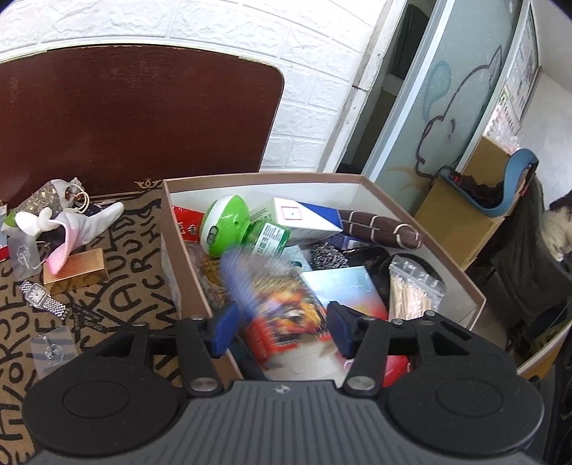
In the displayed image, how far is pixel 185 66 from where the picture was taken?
28.3 cm

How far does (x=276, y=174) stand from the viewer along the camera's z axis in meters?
0.303

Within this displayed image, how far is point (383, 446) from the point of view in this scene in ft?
0.127

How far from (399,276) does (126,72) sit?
41.0 cm

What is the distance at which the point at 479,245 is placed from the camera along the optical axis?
2.853ft

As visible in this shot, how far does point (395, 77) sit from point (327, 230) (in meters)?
1.918

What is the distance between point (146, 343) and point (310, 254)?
0.818ft

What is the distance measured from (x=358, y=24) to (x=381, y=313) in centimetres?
53.8

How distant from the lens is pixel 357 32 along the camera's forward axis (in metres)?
0.405

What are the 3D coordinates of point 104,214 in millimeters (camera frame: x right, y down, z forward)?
(-230, -36, 288)

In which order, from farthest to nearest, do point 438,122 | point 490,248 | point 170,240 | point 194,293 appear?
1. point 490,248
2. point 438,122
3. point 170,240
4. point 194,293

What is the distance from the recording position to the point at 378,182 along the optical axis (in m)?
0.784

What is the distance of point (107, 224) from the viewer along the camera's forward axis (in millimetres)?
297

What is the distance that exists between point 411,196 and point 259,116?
0.838 metres

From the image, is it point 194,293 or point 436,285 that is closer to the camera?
point 194,293

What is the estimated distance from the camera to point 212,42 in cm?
30.8

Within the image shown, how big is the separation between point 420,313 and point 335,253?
11.8 centimetres

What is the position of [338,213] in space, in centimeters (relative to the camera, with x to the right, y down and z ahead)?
(7.5, -3.9, 34.7)

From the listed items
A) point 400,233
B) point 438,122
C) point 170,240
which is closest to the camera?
point 170,240

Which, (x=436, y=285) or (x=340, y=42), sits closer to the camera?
(x=436, y=285)

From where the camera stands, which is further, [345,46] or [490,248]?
[490,248]

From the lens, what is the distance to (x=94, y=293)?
237 millimetres

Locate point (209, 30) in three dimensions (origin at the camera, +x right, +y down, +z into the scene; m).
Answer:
(-0.107, -0.313, 0.289)
